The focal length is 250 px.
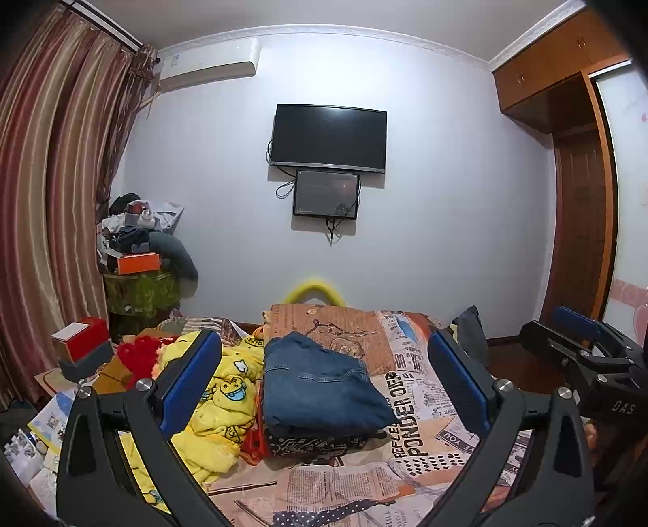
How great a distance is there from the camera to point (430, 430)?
0.408 metres

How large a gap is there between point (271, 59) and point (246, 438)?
2147 millimetres

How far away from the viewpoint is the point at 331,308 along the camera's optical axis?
95.6 cm

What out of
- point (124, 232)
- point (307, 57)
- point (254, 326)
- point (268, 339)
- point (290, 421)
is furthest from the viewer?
point (307, 57)

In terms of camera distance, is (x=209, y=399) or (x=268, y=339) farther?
(x=268, y=339)

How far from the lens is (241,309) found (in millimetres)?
1703

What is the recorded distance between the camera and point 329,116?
1419mm

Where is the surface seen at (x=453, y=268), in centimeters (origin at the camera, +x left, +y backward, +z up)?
(-95.7, -166.5, -5.3)

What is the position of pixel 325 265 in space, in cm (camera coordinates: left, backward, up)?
(-0.2, -165.6, -2.3)

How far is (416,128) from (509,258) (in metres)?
1.288

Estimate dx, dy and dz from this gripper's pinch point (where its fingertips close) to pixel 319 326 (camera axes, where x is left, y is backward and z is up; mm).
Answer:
(17, -700, -185)

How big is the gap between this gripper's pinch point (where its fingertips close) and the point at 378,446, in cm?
42.4

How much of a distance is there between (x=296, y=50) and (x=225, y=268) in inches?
68.86

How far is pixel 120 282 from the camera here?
3.819ft

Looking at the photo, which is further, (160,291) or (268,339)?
(160,291)

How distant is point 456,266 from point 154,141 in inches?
100.78

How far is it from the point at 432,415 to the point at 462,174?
166.9 cm

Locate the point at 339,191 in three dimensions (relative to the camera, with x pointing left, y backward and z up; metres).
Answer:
(-0.092, -1.495, 0.438)

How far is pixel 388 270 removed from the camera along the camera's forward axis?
1.665 metres

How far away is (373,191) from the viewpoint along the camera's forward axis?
1.571 meters

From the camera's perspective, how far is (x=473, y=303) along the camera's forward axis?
1.713m

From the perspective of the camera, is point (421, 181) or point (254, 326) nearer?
point (254, 326)

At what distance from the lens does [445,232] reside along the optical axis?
161.9 centimetres

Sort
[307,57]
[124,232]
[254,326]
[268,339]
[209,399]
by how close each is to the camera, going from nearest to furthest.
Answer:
[209,399]
[268,339]
[254,326]
[124,232]
[307,57]

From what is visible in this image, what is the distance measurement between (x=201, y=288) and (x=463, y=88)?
261.6 cm

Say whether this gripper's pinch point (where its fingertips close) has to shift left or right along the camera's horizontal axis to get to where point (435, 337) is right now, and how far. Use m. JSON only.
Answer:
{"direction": "right", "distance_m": 0.052}

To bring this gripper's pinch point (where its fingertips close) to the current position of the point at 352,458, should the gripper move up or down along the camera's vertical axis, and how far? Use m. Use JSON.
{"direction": "down", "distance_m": 0.339}
